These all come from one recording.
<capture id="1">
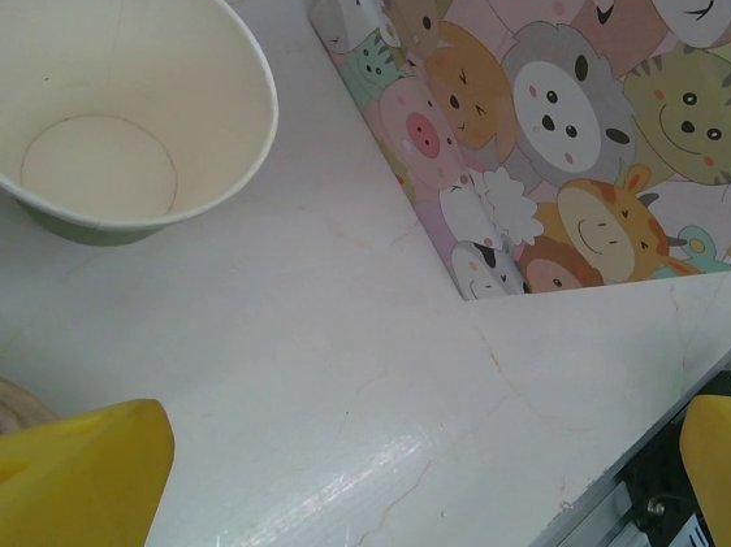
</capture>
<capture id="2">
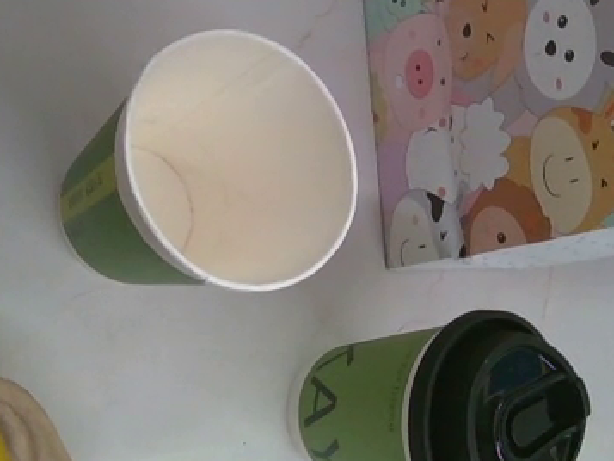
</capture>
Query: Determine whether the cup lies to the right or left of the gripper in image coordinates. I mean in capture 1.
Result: left
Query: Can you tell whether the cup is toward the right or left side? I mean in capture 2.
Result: right
